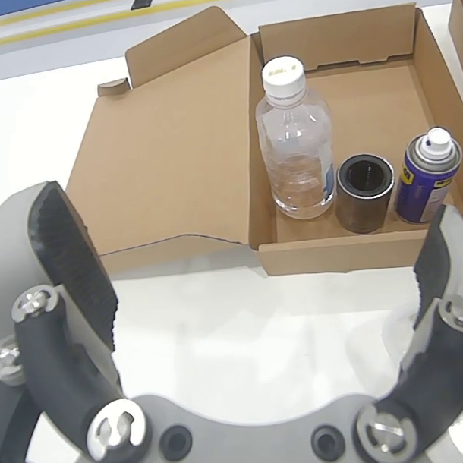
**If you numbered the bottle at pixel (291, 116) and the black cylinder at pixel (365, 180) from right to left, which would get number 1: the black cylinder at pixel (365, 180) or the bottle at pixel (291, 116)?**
the black cylinder

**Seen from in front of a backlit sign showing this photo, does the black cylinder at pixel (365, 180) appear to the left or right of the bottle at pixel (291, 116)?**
right

